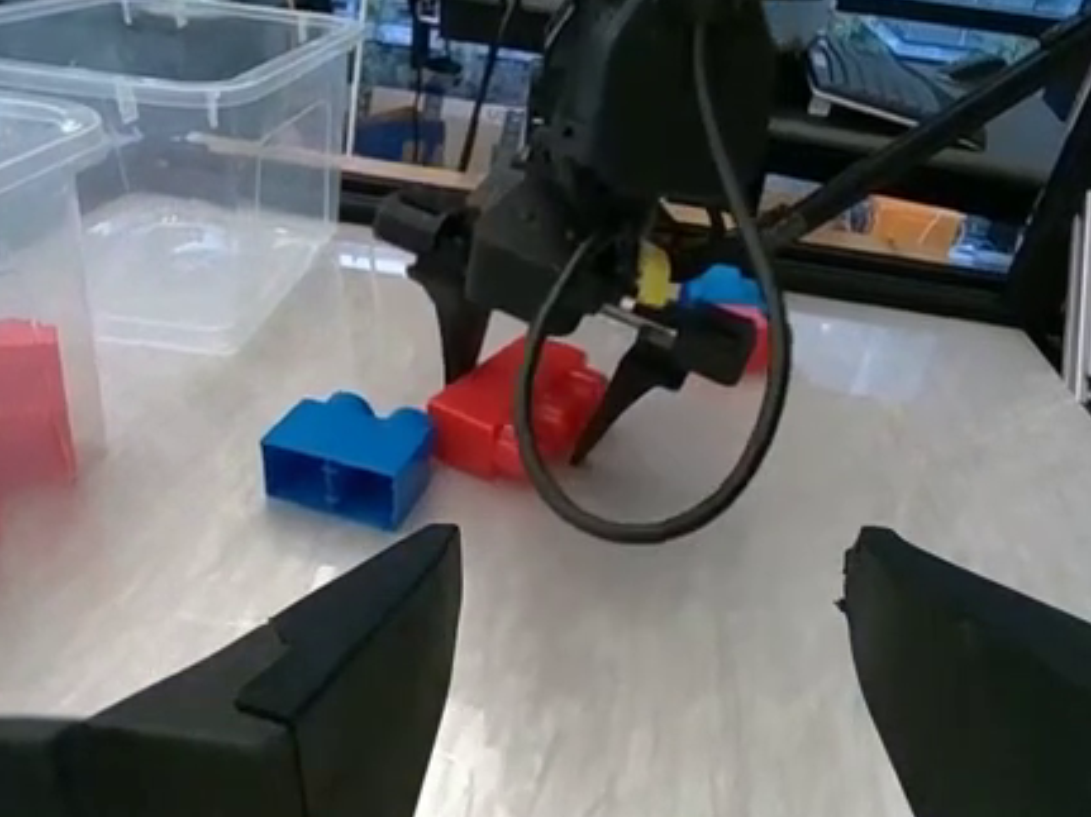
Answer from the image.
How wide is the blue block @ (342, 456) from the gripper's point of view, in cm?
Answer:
approx. 7.2 cm
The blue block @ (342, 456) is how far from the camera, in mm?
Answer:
approx. 343 mm
